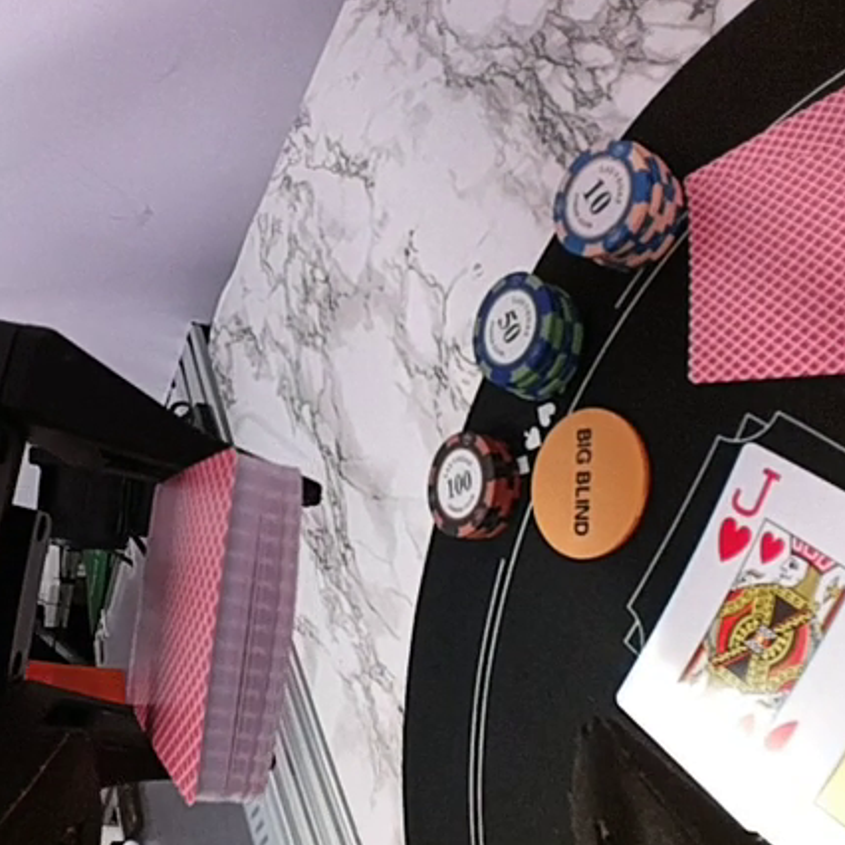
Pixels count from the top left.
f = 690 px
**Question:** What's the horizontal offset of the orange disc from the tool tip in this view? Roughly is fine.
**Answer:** 8 cm to the right

